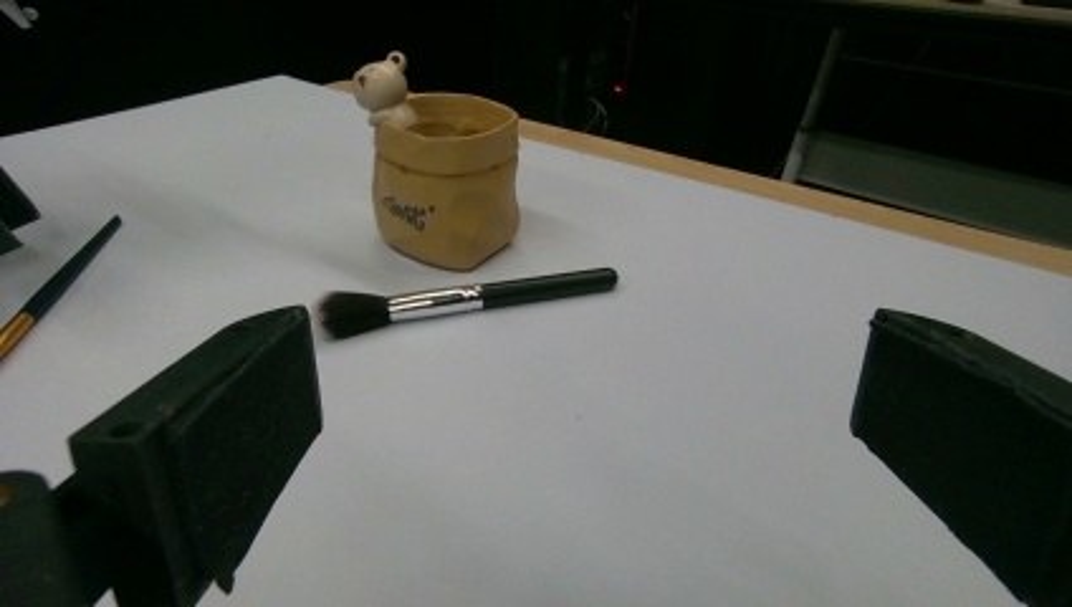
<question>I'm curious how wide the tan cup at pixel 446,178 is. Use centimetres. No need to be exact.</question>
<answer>8 cm.</answer>
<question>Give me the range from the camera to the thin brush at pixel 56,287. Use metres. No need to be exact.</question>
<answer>0.28 m.</answer>
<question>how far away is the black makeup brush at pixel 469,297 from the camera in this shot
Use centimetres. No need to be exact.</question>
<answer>27 cm.</answer>
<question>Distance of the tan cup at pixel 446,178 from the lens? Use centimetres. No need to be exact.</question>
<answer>27 cm.</answer>
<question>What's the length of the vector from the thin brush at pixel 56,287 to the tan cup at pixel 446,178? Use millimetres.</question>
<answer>208 mm.</answer>
